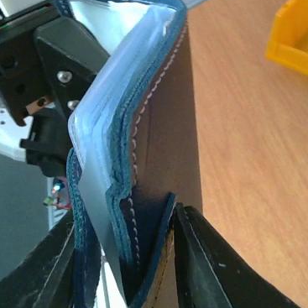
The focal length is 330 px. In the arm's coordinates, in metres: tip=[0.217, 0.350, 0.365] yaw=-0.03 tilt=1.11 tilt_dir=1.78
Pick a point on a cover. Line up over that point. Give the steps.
Cover: at (163, 91)
Where the gripper would land: (272, 304)
Gap right in the picture ~ 0.021 m, ignoring height (the point only appears left of the landing spot because of the viewpoint)
Gap up in the picture ~ 0.021 m
Picture right, in the arm's axes = (cos(yaw), sin(yaw)) = (cos(-0.03), sin(-0.03)) = (1.000, -0.030)
Picture up, in the arm's axes = (-sin(yaw), cos(yaw)) = (0.030, 1.000)
Move = gap right * picture right + gap up * picture up = 0.021 * (1.000, -0.030) + 0.021 * (0.030, 1.000) = (0.022, 0.020) m
Goal = tip + move = (0.217, 0.350) + (0.022, 0.020) = (0.239, 0.370) m
Length of the move = sqrt(0.022**2 + 0.020**2) = 0.030 m
Already lined up (within 0.02 m)? 0.030 >= 0.02, so no
